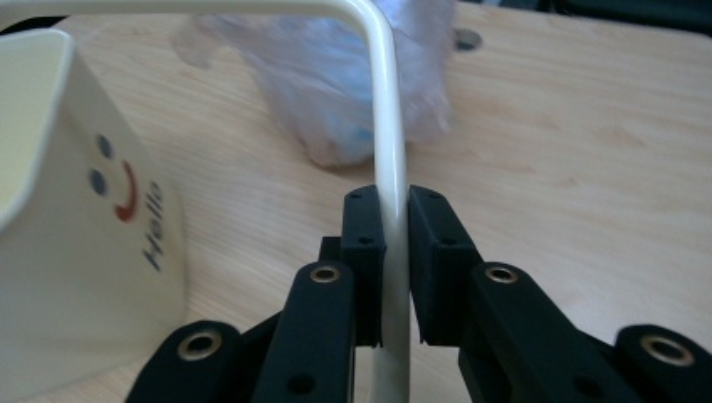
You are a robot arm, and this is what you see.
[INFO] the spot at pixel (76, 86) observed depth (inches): 7
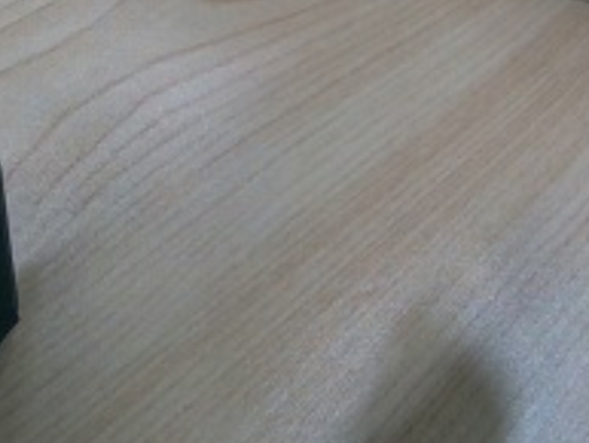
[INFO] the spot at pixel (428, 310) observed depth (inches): 5
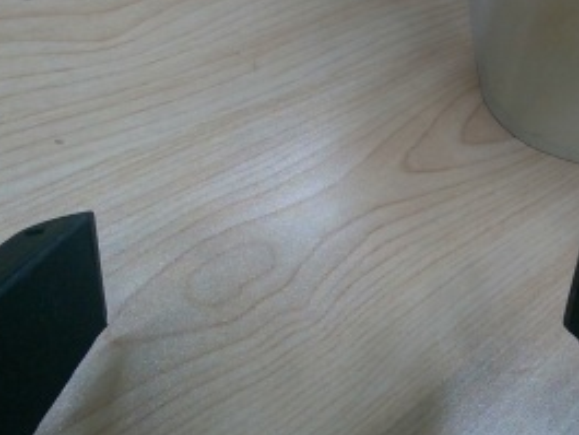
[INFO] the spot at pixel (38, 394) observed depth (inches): 3
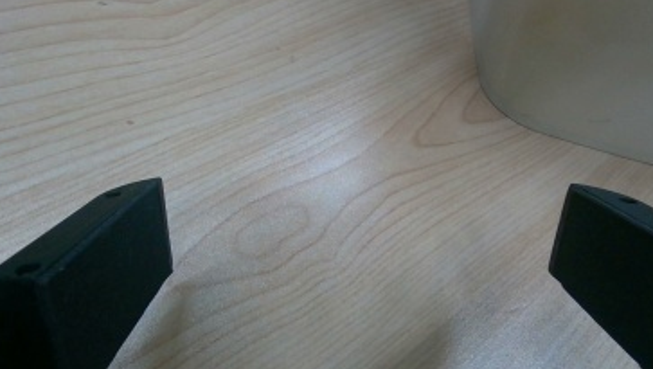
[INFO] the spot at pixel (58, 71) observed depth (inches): 5
